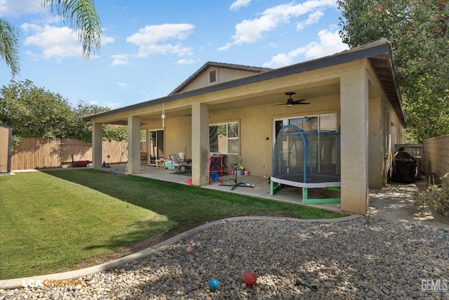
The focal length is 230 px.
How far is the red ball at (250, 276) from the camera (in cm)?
230.3
